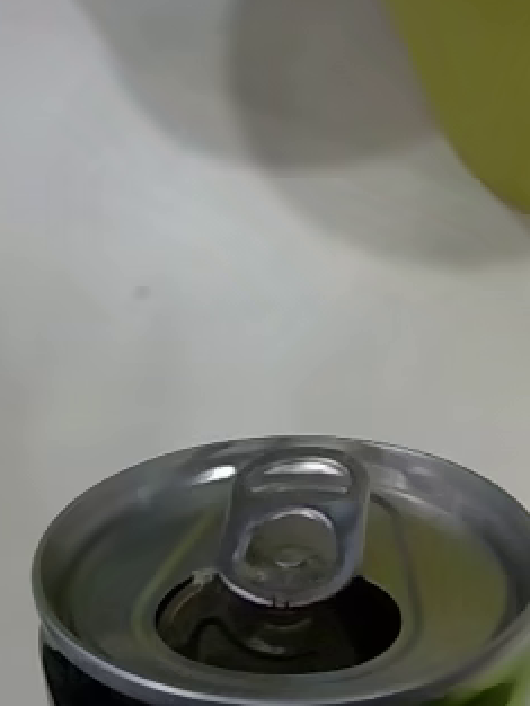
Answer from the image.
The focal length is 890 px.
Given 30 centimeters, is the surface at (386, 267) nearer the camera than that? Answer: No.
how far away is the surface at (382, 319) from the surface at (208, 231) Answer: About 8.9 centimeters.
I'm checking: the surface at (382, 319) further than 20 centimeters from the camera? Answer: Yes.
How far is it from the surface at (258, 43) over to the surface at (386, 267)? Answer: About 12.7 centimeters.
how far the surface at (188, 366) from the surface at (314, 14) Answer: About 16.7 centimeters.
